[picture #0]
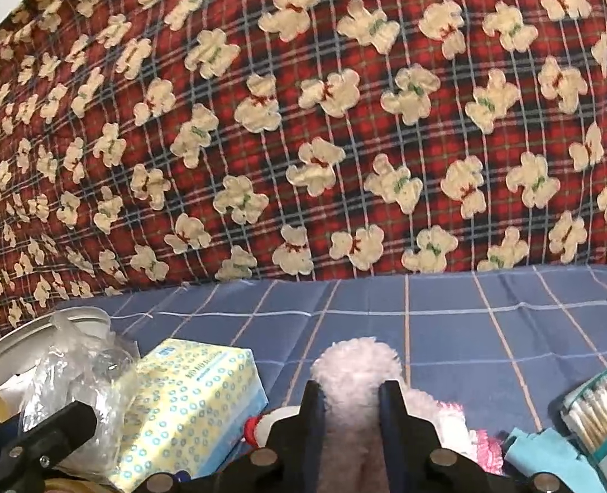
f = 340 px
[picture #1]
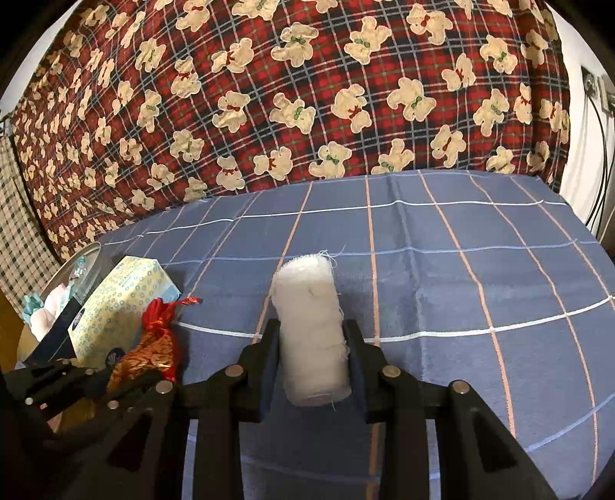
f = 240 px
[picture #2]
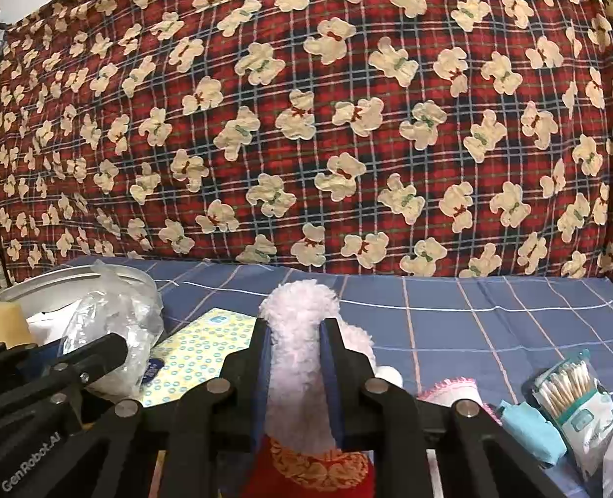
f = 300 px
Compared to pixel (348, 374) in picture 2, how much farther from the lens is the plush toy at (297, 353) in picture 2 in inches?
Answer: The depth offset of the plush toy at (297, 353) in picture 2 relative to pixel (348, 374) in picture 2 is 0.9 inches.
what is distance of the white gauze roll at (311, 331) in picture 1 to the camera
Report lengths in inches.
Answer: As far as I can tell, the white gauze roll at (311, 331) in picture 1 is 4.1 inches from the camera.
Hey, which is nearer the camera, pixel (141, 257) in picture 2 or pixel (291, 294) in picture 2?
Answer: Of pixel (141, 257) in picture 2 and pixel (291, 294) in picture 2, the shallower in depth is pixel (291, 294) in picture 2.
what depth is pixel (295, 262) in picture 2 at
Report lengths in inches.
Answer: Along the camera's viewing axis, pixel (295, 262) in picture 2 is 19.8 inches out.
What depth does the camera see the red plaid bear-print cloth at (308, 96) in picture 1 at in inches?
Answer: As far as I can tell, the red plaid bear-print cloth at (308, 96) in picture 1 is 11.4 inches from the camera.
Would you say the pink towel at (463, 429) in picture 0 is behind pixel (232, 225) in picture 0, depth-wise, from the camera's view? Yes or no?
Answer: No
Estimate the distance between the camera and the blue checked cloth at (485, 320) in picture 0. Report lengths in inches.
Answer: As far as I can tell, the blue checked cloth at (485, 320) in picture 0 is 11.7 inches from the camera.
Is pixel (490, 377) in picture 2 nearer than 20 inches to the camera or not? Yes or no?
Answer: Yes
